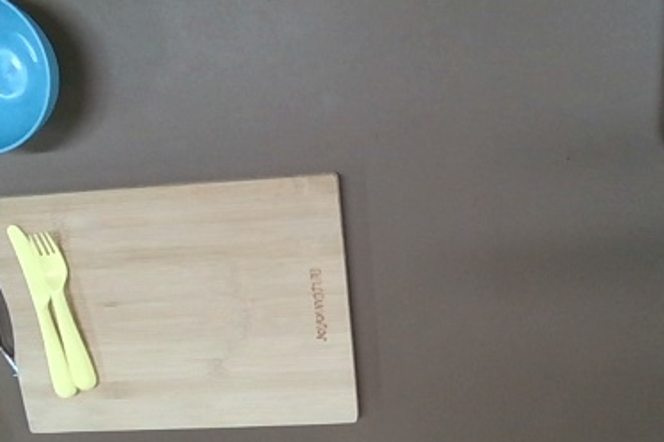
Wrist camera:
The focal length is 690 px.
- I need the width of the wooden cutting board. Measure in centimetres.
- 32.4 centimetres
